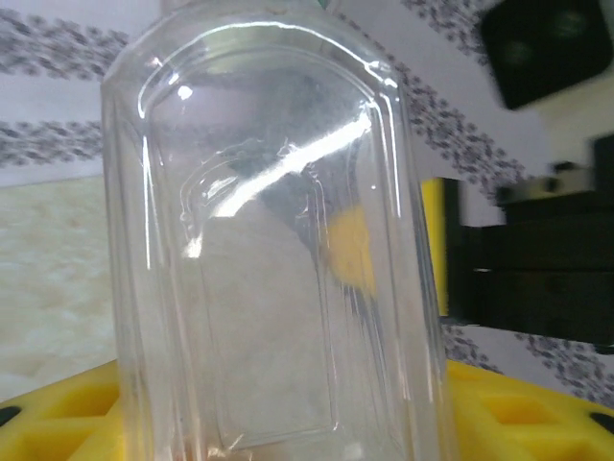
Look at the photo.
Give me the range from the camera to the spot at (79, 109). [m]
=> 0.498 m.
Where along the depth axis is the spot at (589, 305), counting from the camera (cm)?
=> 12.2 cm.
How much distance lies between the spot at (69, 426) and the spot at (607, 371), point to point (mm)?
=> 739 mm.
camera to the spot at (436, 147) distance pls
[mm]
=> 627 mm.
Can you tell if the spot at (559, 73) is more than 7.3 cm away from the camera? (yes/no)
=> Yes.
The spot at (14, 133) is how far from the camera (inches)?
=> 18.2 in.
